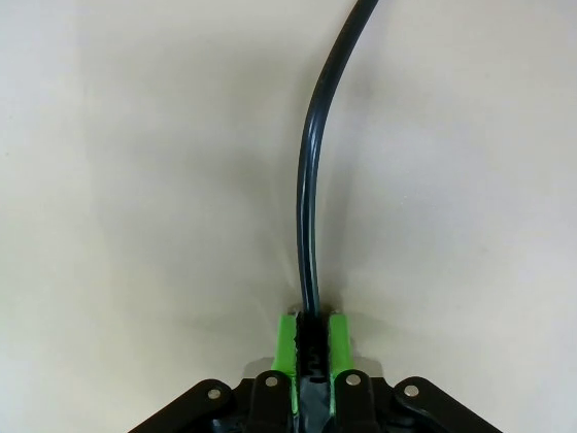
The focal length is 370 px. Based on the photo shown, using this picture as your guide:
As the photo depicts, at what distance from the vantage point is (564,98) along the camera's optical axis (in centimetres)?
12.2

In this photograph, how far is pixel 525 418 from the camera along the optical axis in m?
0.166

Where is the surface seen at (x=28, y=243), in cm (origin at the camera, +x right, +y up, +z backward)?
(-12.7, -1.1, -15.1)

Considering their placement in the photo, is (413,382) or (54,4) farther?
(54,4)

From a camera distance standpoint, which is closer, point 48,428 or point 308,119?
point 308,119

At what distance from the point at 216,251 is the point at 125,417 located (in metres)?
0.121

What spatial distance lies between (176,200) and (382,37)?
0.099m

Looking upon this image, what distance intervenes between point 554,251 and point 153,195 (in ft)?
0.581

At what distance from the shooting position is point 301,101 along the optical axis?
131 mm

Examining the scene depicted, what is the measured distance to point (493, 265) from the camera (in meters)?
0.143

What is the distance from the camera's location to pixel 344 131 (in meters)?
0.133

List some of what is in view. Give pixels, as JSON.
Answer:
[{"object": "black cable", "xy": [310, 177]}]

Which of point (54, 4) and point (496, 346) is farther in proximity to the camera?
point (496, 346)

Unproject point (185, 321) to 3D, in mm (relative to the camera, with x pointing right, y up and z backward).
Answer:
(-46, -46, -156)

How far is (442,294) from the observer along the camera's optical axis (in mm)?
148

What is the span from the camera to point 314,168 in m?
0.130

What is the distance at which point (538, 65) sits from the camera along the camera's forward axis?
12.0 cm

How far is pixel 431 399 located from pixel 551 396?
14.9 cm
